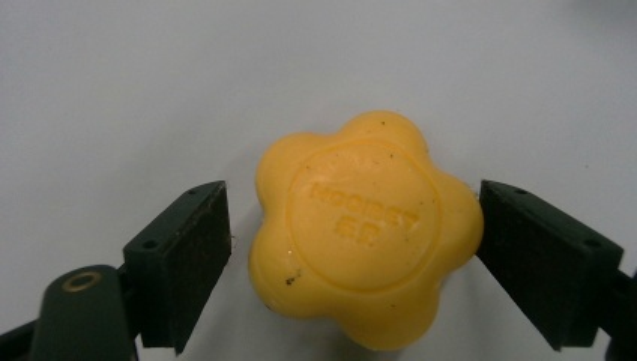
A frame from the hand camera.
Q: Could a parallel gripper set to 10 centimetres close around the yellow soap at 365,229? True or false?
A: true
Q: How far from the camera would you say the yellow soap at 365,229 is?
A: 8.2 centimetres
